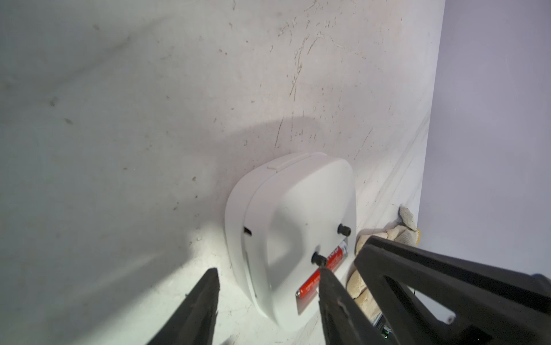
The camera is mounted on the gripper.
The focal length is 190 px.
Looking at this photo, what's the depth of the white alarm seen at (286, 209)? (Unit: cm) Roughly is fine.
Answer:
About 9 centimetres from the camera.
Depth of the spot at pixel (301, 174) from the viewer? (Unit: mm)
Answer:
The spot at pixel (301, 174) sits about 102 millimetres away.
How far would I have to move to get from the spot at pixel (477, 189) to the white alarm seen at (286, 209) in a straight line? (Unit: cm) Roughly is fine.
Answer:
Estimated: 61 centimetres.
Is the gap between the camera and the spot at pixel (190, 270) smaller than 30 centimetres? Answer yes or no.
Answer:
Yes.
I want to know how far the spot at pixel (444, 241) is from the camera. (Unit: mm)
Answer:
It's roughly 521 millimetres from the lens.
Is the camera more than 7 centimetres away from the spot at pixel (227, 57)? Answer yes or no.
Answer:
Yes.
